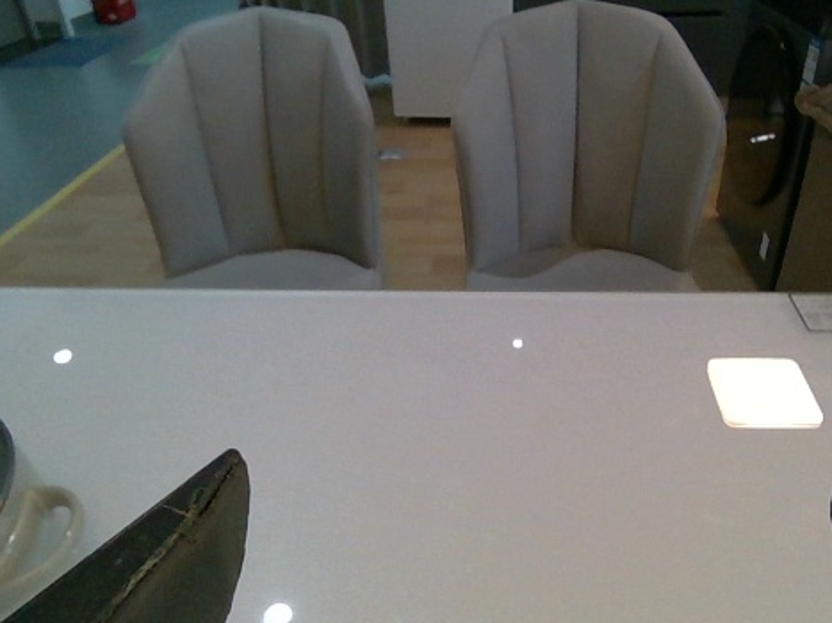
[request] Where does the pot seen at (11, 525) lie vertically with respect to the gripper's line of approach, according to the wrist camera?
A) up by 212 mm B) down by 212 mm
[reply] B
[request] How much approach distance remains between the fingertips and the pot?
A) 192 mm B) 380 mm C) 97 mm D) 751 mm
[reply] A
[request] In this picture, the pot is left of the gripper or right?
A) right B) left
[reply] B
